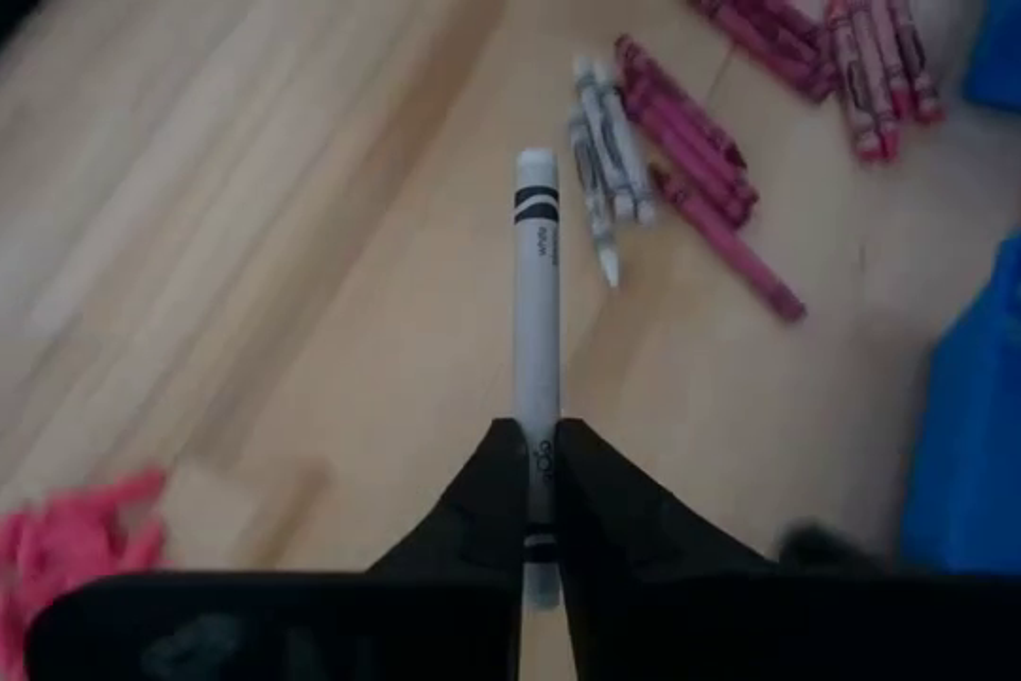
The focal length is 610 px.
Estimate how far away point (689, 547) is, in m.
0.063
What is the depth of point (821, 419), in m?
0.239
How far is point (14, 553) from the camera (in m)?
0.254
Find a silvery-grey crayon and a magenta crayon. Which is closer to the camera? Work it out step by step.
Silvery-grey crayon: pixel (537, 197), depth ≈ 11.2 cm
Magenta crayon: pixel (692, 207), depth ≈ 26.8 cm
Comparison: 11.2 < 26.8
Answer: silvery-grey crayon
